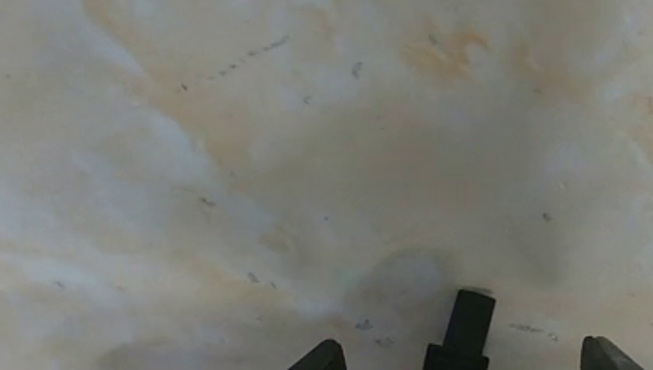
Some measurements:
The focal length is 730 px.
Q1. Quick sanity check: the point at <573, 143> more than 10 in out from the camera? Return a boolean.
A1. false

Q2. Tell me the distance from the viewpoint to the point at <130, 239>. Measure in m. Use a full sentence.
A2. Relative to the camera, the point at <130, 239> sits at a depth of 0.174 m.

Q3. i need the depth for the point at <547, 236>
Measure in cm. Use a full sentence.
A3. The point at <547, 236> sits 14.7 cm from the camera.

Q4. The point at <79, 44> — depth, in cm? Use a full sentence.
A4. The point at <79, 44> has a depth from the camera of 14.6 cm.

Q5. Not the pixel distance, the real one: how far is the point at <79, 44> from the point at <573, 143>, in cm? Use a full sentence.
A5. As the crow flies, the point at <79, 44> to the point at <573, 143> is 9.3 cm.

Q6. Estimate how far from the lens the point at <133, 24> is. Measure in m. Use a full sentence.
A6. The range from the camera to the point at <133, 24> is 0.141 m.

